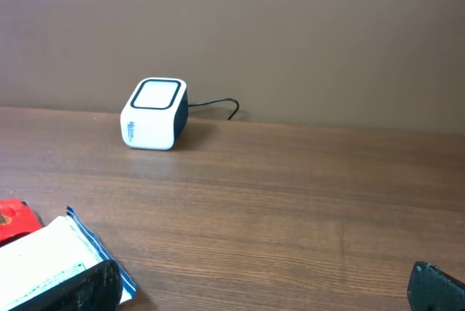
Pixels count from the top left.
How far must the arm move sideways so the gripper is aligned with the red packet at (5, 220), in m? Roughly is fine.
From here, 0.27 metres left.
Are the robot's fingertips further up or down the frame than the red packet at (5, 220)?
The robot's fingertips are further down in the frame.
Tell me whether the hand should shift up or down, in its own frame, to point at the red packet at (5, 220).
It's down.
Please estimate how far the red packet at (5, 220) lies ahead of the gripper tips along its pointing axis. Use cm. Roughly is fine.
Around 18 centimetres to go.
